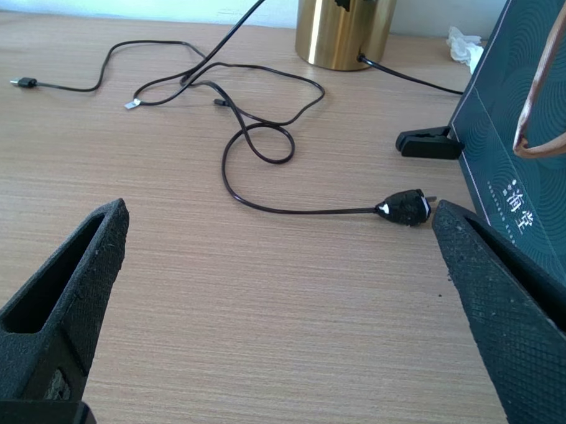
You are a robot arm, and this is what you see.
In the real world, how long is the black plug?
Answer: 4.3 centimetres
How far is the black plug from where the picture was taken?
Answer: 32.7 centimetres
I'm about to grab the black plug. How wide is it?
Answer: 2.8 centimetres
